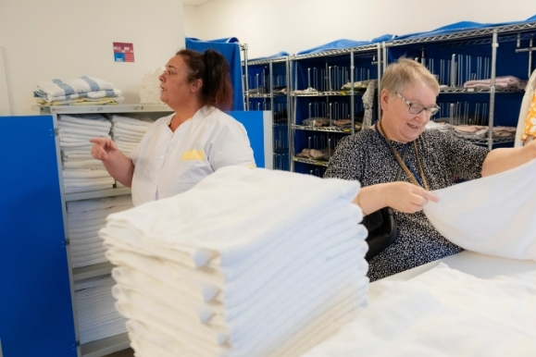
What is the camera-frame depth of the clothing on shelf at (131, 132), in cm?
247.7
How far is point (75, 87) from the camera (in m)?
2.316
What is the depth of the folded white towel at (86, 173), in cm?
237.4
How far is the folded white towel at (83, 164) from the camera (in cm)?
237.1
